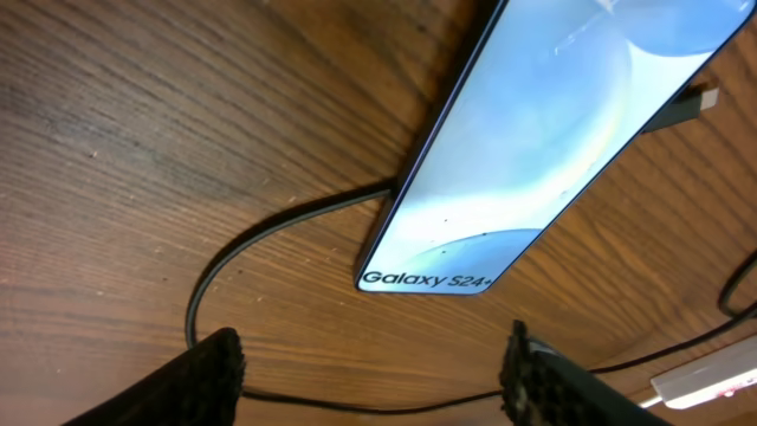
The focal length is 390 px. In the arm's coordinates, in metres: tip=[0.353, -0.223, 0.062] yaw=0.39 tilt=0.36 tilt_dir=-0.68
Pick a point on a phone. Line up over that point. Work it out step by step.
Phone: at (580, 65)
Where the gripper would land: (345, 175)
Offset right in the image ≈ 0.068 m
Offset up in the image ≈ 0.045 m
Image right, in the arm's axes = (cos(yaw), sin(yaw)) = (cos(0.39), sin(0.39)) = (0.925, 0.380)
Image up, in the arm's axes = (-sin(yaw), cos(yaw)) = (-0.380, 0.925)
Move = offset right · image right + offset up · image up = 0.068 · (0.925, 0.380) + 0.045 · (-0.380, 0.925) = (0.046, 0.067) m
New position = tip + move = (0.353, -0.223) + (0.046, 0.067) = (0.399, -0.156) m
Length of the move = √(0.046² + 0.067²) = 0.081 m
Lined up already (within 0.02 m)? 0.081 ≥ 0.02, so no
